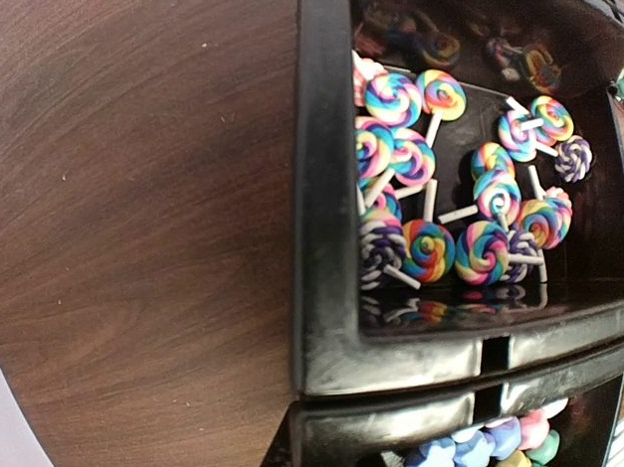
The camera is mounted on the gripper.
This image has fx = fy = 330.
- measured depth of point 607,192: 12.2 cm
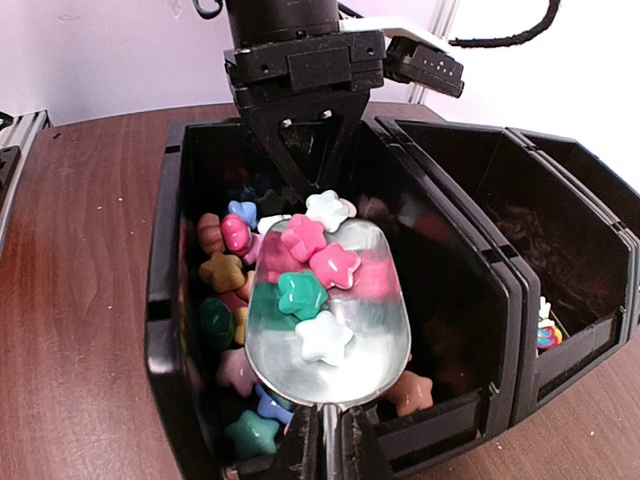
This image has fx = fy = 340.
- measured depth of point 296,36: 13.4 cm
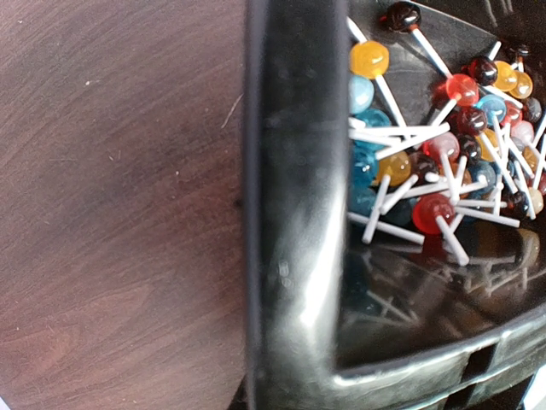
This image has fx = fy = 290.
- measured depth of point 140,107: 15.2 cm
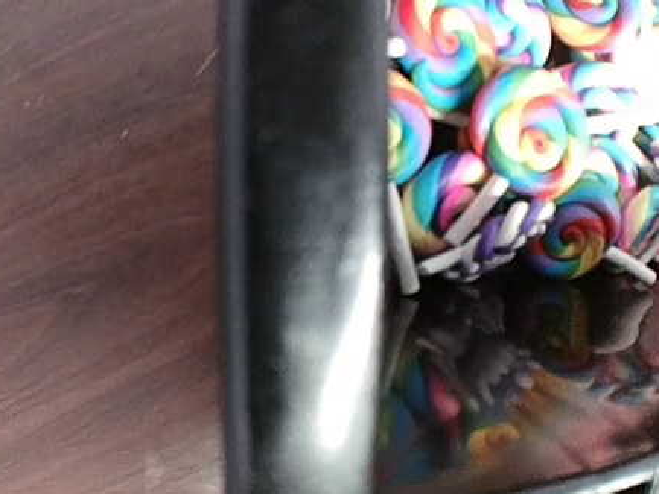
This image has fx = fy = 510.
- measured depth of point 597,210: 10.9 cm
